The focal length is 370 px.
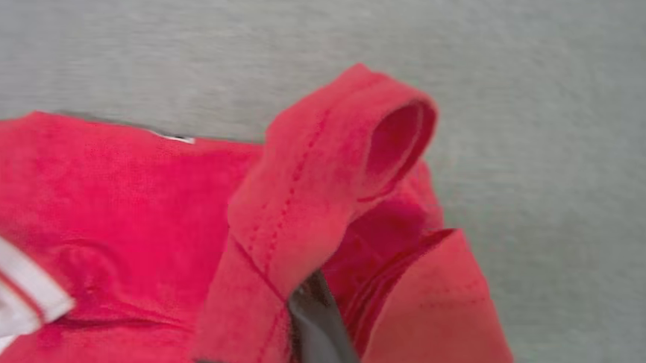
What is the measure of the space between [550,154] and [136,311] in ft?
0.637

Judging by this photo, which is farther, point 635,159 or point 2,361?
point 635,159

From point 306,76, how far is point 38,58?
143 mm

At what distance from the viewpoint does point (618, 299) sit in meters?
0.161

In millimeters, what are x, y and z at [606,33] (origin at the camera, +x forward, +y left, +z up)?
(187, -130, 68)

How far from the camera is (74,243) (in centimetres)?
15.2

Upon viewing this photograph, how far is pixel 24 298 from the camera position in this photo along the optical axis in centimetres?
13.2

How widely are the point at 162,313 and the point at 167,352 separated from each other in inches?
0.65

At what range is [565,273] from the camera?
0.163 metres

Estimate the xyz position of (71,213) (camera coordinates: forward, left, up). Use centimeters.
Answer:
(15.6, 11.7, -1.4)

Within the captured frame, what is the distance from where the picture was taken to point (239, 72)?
0.581 ft

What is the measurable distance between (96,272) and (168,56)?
11.0 cm

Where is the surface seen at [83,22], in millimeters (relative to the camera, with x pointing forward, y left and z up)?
(185, 126, 85)

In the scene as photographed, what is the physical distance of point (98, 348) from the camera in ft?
0.462

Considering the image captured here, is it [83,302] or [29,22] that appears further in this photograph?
[29,22]

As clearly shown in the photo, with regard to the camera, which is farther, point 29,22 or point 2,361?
point 29,22

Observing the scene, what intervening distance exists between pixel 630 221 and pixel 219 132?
18.4 centimetres

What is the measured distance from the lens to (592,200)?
0.170 meters

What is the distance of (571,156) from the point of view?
17.3 cm

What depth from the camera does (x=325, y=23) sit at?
0.184 meters

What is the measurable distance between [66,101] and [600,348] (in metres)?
0.269
